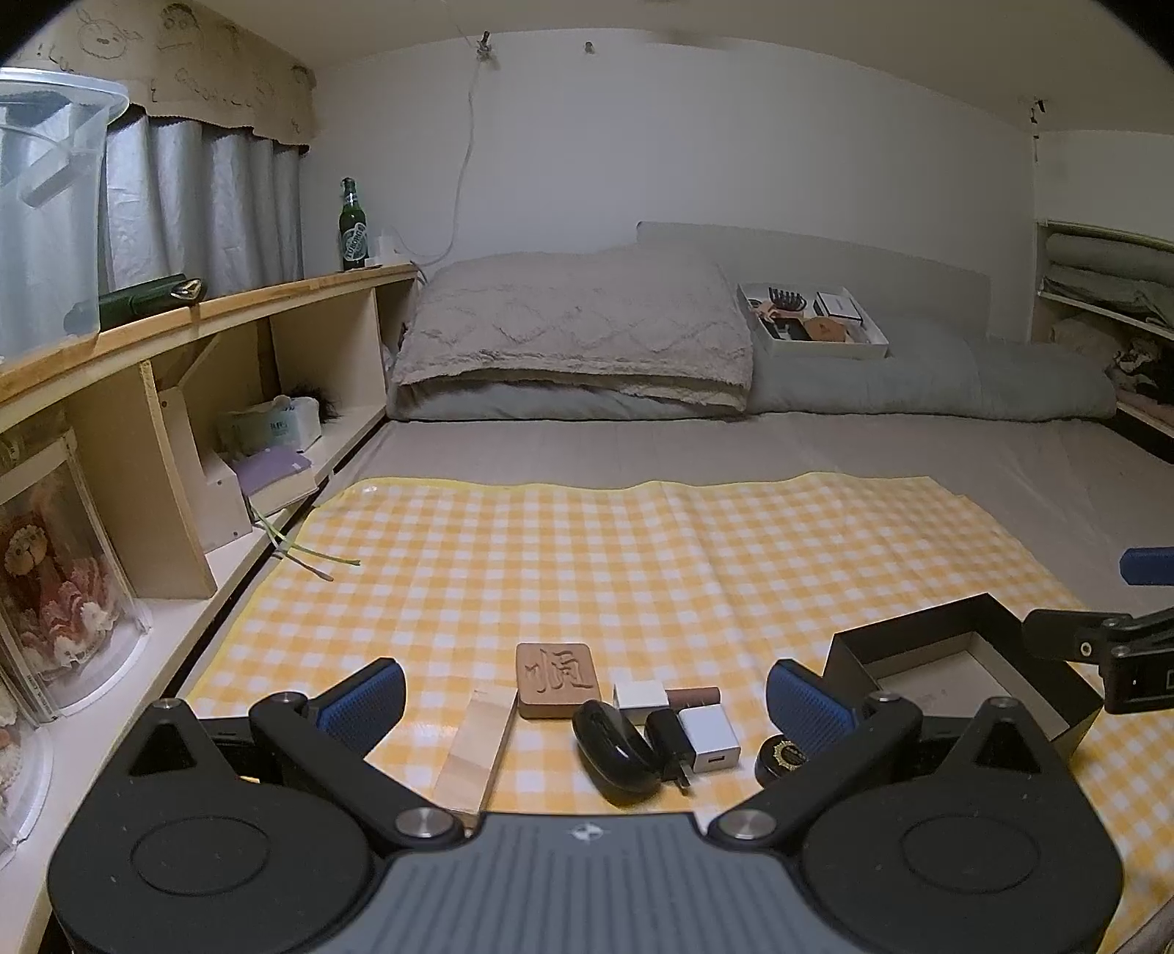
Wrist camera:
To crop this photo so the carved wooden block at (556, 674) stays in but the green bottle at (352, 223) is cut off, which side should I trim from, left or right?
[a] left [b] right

a

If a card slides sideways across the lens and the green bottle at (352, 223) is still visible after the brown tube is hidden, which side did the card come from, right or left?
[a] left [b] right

b

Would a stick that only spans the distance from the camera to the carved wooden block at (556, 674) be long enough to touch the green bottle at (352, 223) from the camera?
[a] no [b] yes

a

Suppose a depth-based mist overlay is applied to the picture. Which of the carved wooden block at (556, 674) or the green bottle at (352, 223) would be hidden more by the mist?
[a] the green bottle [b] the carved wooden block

a

